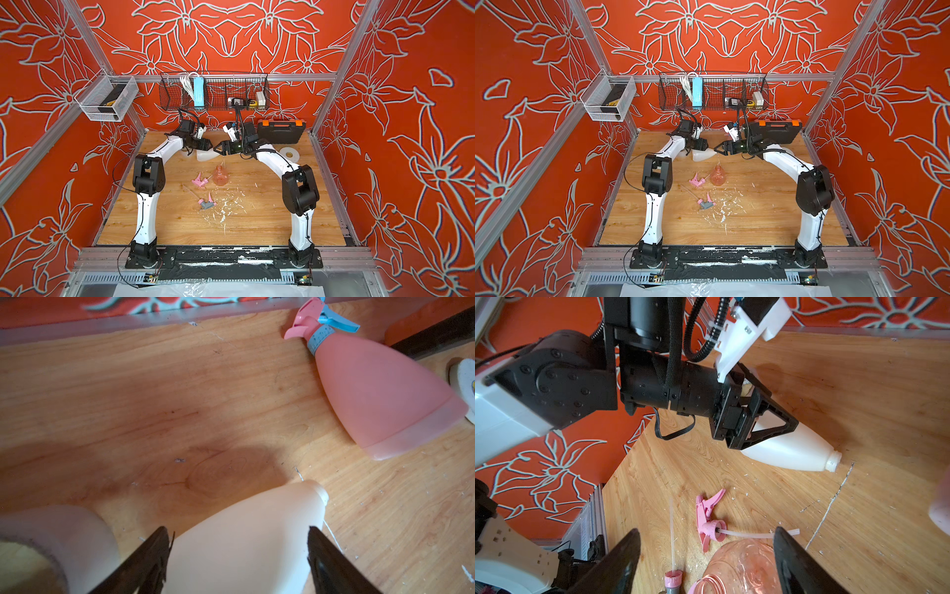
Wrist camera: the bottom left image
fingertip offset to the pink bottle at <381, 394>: right by 13.0 centimeters, up by 5.4 centimeters and forward by 9.3 centimeters
